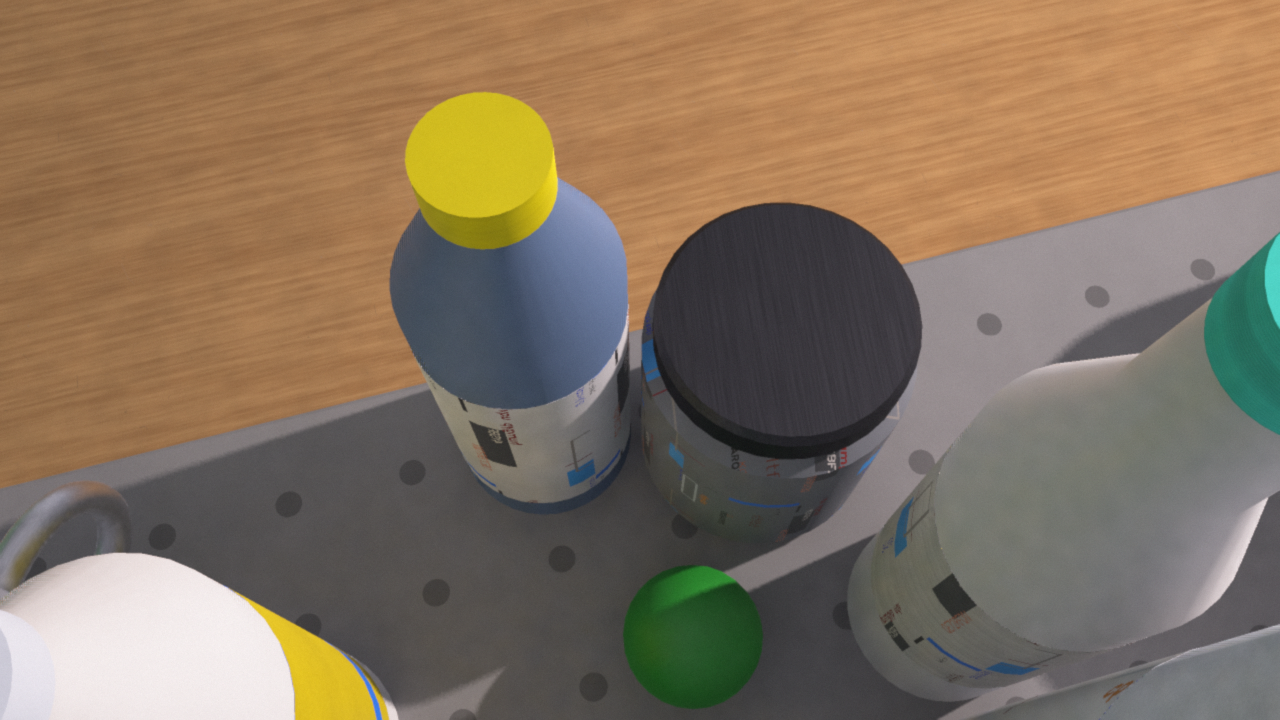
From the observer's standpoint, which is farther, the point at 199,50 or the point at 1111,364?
the point at 199,50

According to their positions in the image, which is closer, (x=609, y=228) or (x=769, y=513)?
(x=609, y=228)

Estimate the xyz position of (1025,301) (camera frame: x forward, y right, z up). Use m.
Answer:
(0.400, 0.142, 0.022)

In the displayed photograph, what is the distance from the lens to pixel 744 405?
27.6 cm

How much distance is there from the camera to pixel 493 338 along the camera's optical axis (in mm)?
247

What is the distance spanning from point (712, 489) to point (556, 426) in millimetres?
54

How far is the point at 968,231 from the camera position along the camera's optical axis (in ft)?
4.26

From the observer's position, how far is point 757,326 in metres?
0.28

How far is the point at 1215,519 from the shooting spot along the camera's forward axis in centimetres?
18.7

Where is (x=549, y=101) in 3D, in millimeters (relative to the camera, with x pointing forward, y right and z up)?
(1371, -115, 327)

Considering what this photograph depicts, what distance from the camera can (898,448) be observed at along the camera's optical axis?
1.240 ft

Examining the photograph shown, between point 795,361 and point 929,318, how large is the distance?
0.442 ft

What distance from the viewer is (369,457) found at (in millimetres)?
377

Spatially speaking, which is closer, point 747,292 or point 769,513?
point 747,292

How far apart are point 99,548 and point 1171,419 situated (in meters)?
0.30

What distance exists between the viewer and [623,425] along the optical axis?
340mm

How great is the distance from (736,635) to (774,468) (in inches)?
2.29

